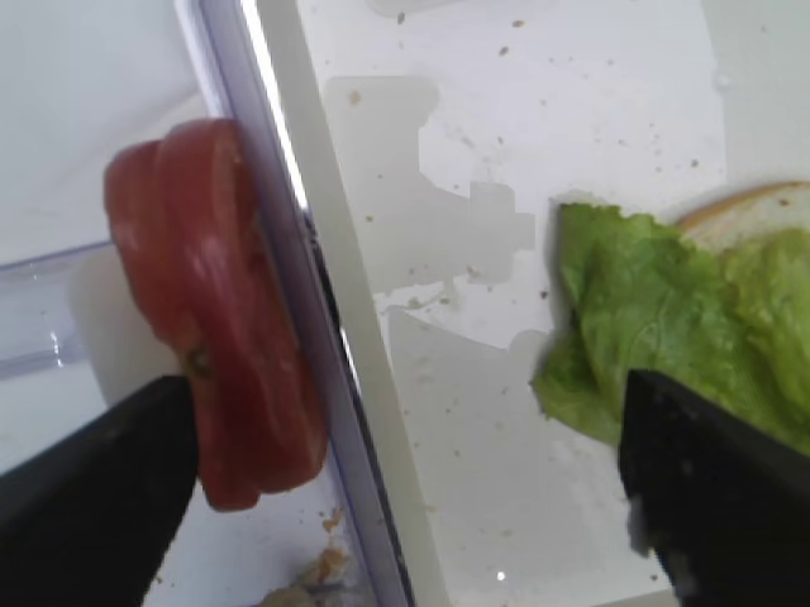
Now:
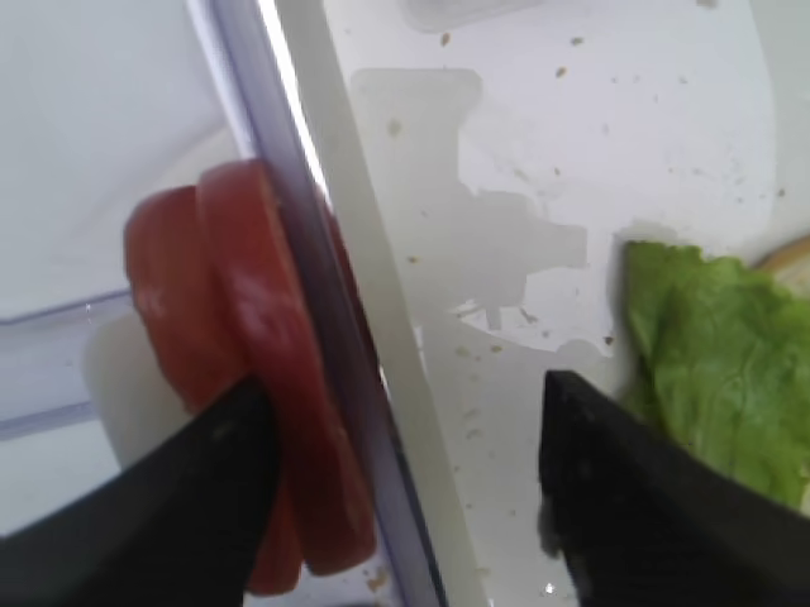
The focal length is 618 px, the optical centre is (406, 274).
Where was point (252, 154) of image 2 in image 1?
[221, 115]
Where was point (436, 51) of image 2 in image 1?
[393, 31]
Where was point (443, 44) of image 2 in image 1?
[399, 23]
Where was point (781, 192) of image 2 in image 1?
[695, 163]
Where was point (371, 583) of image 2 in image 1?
[326, 524]
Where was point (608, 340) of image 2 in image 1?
[543, 294]
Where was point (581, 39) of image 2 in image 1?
[522, 22]
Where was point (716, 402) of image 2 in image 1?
[634, 345]
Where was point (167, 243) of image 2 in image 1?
[144, 183]
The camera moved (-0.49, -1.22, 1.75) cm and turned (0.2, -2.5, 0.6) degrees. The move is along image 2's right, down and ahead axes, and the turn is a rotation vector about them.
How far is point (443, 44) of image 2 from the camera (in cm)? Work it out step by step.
Match in image 1: (399, 23)
Lens distortion: small
With the camera's turn undone = (399, 23) rotated by (-0.2, 2.5, -0.6) degrees = (423, 25)
Parallax in x = 423 - 443 = -20 px
Pixels from centre = 423 - 406 = 17 px
Depth = (focal length * move right - pixels from centre * move ahead) / parallax = (618 * (-0.49) - 17 * 1.75) / (-20) = (-302.82 - 29.75) / (-20) = -332.57 / (-20) = 16.6 cm
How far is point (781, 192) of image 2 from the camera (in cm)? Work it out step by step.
Match in image 1: (695, 163)
Lens distortion: small
With the camera's turn undone = (695, 163) rotated by (-0.2, 2.5, -0.6) degrees = (727, 160)
Parallax in x = 727 - 781 = -54 px
Pixels from centre = 727 - 406 = 321 px
Depth = (focal length * move right - pixels from centre * move ahead) / parallax = (618 * (-0.49) - 321 * 1.75) / (-54) = (-302.82 - 561.75) / (-54) = -864.57 / (-54) = 16.0 cm
